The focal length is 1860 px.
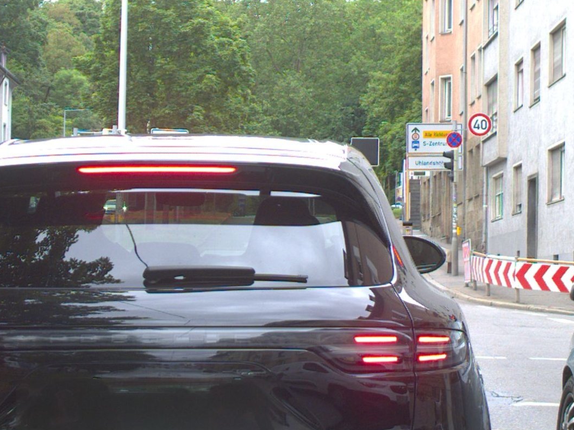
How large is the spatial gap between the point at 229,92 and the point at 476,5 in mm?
8826

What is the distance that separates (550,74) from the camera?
151ft

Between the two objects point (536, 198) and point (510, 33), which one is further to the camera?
point (510, 33)

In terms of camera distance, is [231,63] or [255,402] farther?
[231,63]

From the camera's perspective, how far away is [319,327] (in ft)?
16.3

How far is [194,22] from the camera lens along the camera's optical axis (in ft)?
202

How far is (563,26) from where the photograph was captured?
43485 millimetres

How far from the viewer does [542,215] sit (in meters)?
46.3

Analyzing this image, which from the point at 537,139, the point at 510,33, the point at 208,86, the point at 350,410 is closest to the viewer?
the point at 350,410

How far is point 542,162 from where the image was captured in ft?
152

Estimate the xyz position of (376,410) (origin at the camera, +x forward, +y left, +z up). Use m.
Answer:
(4.88, -0.24, -0.51)

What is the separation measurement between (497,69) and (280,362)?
5327cm

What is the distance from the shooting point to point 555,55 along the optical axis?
1785 inches

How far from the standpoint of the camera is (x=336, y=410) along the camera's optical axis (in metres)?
4.82

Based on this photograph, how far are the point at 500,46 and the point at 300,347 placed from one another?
49768 mm

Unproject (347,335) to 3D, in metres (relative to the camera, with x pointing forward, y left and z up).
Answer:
(5.00, -0.16, -0.32)

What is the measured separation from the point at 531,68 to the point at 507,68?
3114mm

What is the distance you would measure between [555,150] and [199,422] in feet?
132

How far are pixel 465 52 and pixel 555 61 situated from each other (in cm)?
2047

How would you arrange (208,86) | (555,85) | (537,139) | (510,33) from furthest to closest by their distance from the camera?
(208,86)
(510,33)
(537,139)
(555,85)

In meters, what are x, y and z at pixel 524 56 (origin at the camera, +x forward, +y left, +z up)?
(50.27, -6.40, 4.23)

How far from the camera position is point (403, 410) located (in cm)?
496

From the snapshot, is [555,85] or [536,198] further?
[536,198]
